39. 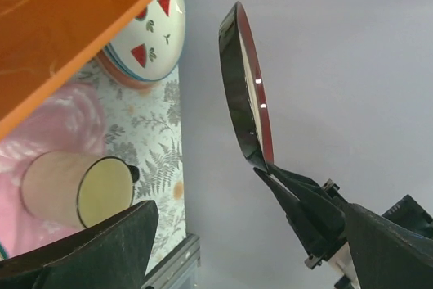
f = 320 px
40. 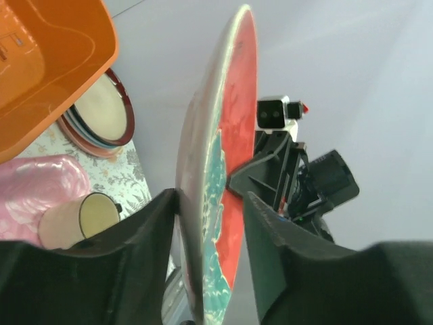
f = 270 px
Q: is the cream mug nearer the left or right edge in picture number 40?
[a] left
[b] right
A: [a]
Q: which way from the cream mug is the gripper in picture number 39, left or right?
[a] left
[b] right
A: [b]
